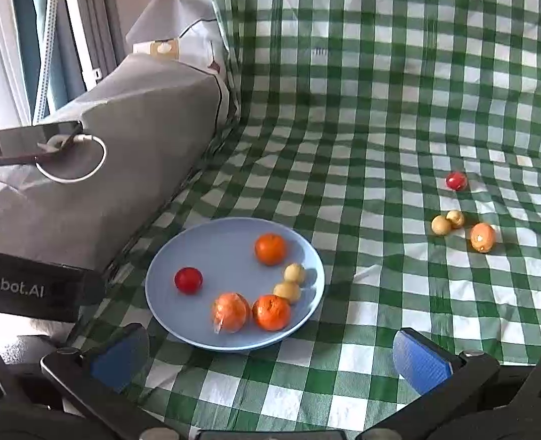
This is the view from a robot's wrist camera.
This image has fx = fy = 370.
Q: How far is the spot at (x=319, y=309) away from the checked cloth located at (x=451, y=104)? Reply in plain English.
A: They're about 19.9 inches apart.
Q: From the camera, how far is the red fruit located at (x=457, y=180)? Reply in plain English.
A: Roughly 21.5 inches from the viewpoint.
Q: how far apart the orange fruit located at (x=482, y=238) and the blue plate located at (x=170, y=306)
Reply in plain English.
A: Looks like 15.7 inches.
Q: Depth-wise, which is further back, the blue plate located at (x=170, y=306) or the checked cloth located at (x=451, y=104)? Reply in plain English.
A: That's the checked cloth.
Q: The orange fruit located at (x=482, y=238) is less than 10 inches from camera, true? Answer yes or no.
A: No.
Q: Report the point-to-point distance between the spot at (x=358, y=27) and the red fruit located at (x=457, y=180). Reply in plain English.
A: Around 13.4 inches, point to point.
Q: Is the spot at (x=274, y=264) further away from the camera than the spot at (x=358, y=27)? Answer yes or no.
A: No.
